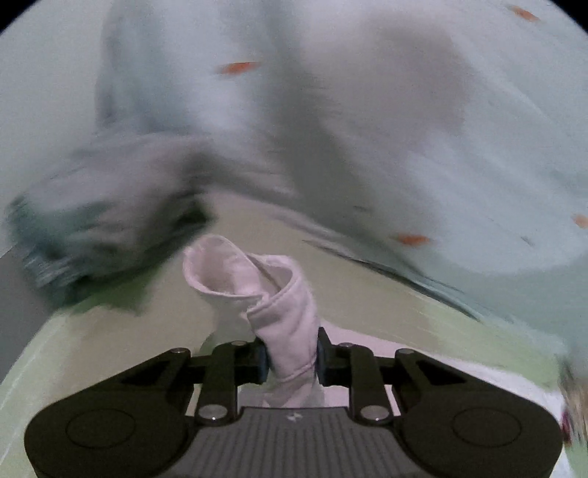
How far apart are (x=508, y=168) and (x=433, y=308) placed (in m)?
0.33

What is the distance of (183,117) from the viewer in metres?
0.46

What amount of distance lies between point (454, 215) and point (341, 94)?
0.29 meters

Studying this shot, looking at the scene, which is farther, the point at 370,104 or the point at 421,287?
the point at 421,287

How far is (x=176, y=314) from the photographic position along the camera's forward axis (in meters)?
0.32

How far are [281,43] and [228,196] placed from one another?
1.085 ft

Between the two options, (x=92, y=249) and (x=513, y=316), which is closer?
(x=92, y=249)

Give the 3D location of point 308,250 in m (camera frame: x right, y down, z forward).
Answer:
(0.030, -0.021, 0.526)

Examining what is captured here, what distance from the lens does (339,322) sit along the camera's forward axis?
0.41 metres

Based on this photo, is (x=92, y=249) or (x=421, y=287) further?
(x=421, y=287)

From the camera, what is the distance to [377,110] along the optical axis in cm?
37.2

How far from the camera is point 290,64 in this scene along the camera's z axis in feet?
1.21

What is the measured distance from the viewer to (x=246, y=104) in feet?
1.47

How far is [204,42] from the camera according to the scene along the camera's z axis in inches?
14.26

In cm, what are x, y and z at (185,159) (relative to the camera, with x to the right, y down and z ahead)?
(-15.6, -14.8, 35.7)

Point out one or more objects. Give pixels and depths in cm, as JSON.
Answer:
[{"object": "green checked mat", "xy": [360, 294], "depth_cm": 48.0}, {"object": "white garment", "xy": [257, 294], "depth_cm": 12.4}]

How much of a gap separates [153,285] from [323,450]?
355mm

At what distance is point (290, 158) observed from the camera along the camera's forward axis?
0.50m
